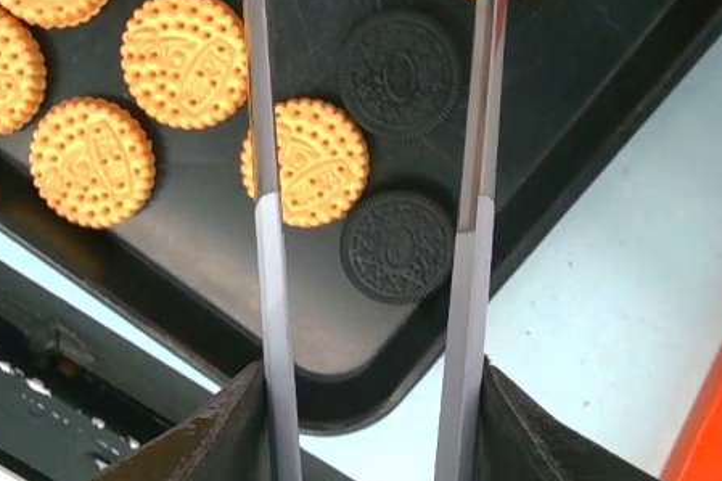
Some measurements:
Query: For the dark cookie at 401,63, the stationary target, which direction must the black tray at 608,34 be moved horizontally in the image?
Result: left
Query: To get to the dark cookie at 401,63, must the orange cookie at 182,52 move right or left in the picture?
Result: right
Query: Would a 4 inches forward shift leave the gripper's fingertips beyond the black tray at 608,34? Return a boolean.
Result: false
